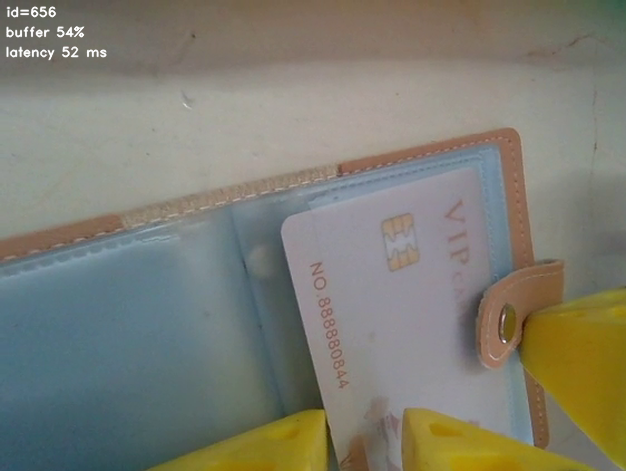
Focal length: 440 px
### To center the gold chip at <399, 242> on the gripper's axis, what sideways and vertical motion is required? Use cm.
Right by 0.8 cm, up by 3.4 cm.

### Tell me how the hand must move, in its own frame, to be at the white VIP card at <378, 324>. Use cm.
Right by 0.3 cm, up by 1.8 cm, forward by 1.4 cm.

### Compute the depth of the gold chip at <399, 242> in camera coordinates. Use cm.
Roughly 9.9 cm.

